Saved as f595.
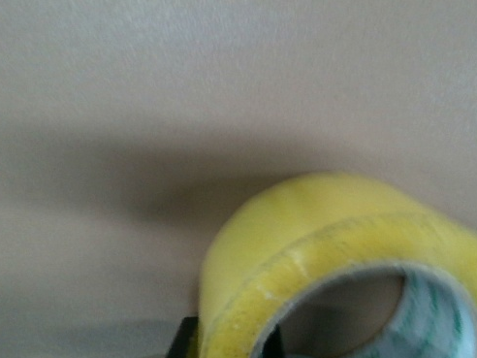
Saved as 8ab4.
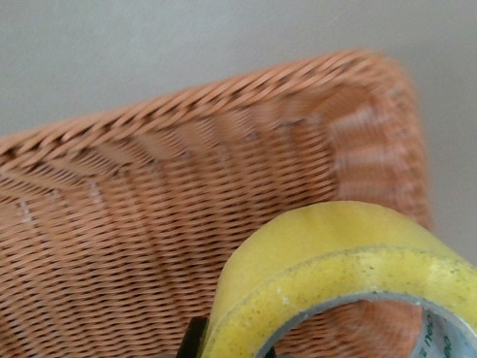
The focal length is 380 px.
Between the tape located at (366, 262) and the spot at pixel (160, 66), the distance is 0.179 m.
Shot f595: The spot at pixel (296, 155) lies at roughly 0.137 m from the camera.
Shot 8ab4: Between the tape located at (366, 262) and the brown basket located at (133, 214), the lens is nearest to the tape.
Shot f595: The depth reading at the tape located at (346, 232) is 0.108 m.
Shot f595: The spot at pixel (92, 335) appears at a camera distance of 0.147 m.
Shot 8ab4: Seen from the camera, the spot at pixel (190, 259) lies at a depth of 0.266 m.
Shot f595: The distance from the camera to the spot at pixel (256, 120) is 0.132 m.
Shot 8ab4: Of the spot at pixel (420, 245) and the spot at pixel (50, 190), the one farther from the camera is the spot at pixel (50, 190).
